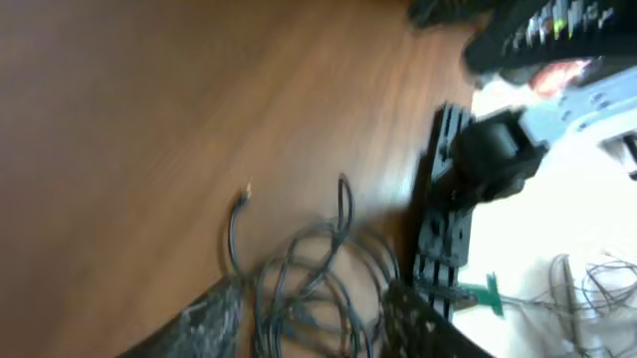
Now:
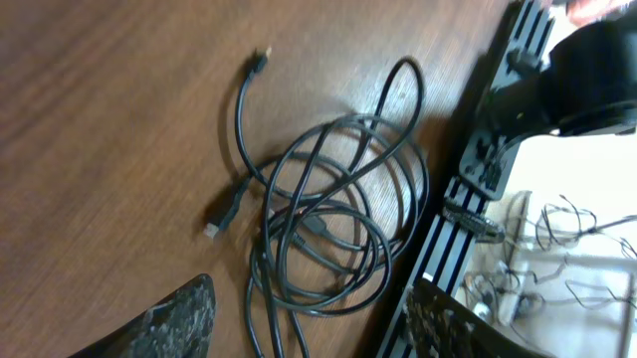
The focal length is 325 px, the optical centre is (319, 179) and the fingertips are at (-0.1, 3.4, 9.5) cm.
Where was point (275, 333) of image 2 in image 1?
out of view
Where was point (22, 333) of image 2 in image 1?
out of view
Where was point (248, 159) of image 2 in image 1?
[241, 271]
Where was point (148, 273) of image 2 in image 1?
out of view
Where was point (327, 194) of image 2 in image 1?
[309, 289]
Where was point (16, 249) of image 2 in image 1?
out of view
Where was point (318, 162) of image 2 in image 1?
[299, 264]
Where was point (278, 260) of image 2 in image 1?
[270, 348]
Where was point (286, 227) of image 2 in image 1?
[275, 321]
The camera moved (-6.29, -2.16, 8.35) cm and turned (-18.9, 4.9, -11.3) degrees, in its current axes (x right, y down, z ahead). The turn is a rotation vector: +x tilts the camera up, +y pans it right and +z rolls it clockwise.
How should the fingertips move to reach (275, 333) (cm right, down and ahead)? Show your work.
Match in image 1: out of view, so can't triangulate
Estimated depth ≈ 26.4 cm
Right of the camera = (x − centre x) × depth / focal length = (275 − 319) × 26.4 / 325 = -3.6 cm
Down from the camera = (y − centre y) × depth / focal length = (333 − 179) × 26.4 / 325 = 12.5 cm
From the fingertips = (right, down, depth) − fingertips = (-3.6, 12.5, 26.4) − (-0.1, 3.4, 9.5) = (-3.5, 9.1, 16.9) cm
Between the fingers? no
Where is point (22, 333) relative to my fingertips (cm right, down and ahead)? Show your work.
Match in image 1: out of view, so can't triangulate
Estimated depth ≈ 21.5 cm
Right of the camera ≈ -19.9 cm
Down from the camera ≈ 10.3 cm
From the fingertips = (right, down, depth) − fingertips = (-19.9, 10.3, 21.5) − (-0.1, 3.4, 9.5) = (-19.8, 6.9, 12.0) cm
Between the fingers? no
